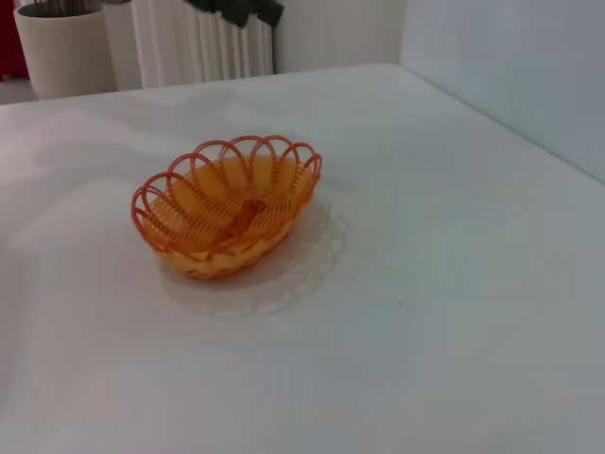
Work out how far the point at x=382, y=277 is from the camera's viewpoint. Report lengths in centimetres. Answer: 40.4 centimetres.
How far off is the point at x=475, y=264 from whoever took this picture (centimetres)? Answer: 41.8 centimetres.
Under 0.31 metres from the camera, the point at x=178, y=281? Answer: No.
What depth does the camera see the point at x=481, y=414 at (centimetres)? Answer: 30.4 centimetres.
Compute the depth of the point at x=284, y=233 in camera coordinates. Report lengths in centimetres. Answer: 41.4 centimetres.
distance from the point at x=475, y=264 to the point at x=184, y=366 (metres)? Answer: 0.217 metres.
